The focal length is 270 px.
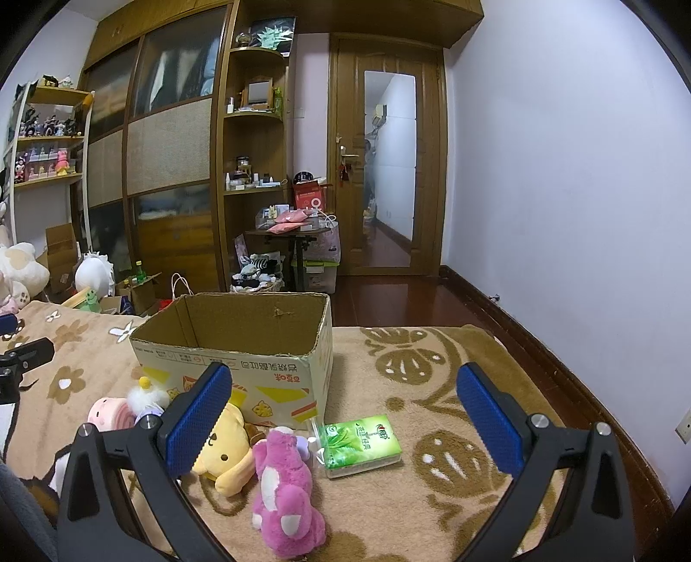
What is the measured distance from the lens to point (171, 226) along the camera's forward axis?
1376 millimetres

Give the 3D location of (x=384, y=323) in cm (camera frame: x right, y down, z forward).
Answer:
(22.5, 20.0, 146.3)

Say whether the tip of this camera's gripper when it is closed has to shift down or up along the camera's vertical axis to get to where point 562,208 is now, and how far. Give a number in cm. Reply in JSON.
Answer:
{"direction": "up", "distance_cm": 37.4}

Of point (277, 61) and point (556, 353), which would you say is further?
point (277, 61)

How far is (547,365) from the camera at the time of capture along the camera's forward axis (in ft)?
2.99

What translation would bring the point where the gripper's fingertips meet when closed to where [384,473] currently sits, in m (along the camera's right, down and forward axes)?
(0.040, 0.152, 0.091)

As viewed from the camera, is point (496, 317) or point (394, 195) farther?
point (394, 195)

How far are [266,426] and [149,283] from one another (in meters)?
1.29

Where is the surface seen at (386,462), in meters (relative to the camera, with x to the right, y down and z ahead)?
(0.042, 0.172, 0.219)

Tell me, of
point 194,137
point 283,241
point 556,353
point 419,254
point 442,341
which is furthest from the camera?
point 419,254

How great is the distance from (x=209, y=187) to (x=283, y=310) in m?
1.32

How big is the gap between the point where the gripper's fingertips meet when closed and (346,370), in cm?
26.7

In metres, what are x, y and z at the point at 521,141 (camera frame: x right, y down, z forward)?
(0.925, -0.761, 1.009)

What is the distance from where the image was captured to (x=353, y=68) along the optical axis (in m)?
1.52

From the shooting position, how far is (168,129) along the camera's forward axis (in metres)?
1.08

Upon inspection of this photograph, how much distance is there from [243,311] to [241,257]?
1.20 m

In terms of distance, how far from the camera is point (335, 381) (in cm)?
35.9

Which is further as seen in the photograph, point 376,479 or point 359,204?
point 359,204

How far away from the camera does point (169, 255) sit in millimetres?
1426

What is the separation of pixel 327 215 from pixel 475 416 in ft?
6.20

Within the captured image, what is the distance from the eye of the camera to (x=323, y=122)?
168.0 cm

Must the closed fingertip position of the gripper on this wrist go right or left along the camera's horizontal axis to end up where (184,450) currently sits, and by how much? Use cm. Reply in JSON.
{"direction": "left", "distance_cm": 5.0}

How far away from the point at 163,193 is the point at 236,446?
5.514 ft

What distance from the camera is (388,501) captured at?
18.7cm

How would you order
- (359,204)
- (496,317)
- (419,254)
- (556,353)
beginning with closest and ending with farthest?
(556,353)
(496,317)
(359,204)
(419,254)

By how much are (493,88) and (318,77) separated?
1236mm

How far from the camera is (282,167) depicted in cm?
146.8
